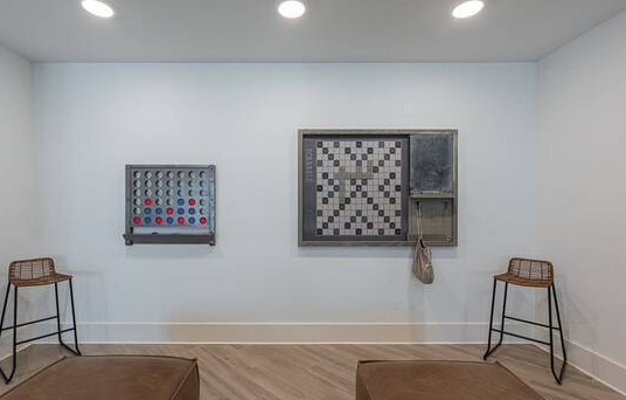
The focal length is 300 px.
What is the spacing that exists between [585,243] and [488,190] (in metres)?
0.69

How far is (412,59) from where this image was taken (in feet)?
8.18

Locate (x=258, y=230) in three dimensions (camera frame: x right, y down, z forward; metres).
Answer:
(-0.47, 0.26, 2.43)

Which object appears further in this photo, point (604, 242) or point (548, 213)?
point (548, 213)

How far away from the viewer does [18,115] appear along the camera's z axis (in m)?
2.16

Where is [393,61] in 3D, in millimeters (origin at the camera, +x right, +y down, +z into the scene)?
(637, -1130, 2525)

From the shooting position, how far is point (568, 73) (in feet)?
7.78

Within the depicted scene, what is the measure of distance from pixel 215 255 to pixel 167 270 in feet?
1.37

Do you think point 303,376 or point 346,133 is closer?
point 303,376

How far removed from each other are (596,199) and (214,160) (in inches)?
108

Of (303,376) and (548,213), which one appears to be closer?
(303,376)

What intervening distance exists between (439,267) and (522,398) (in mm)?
1356

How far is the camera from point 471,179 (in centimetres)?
257

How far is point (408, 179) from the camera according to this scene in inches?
98.8

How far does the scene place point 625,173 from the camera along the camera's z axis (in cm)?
200

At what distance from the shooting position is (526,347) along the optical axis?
2.49 metres

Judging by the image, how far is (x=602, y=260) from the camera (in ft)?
6.91

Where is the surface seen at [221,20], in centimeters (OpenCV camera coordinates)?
(-60, -115, 189)

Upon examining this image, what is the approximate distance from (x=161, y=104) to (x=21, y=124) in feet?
3.59

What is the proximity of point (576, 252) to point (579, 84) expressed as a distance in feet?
3.88

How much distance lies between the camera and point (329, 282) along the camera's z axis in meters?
2.47
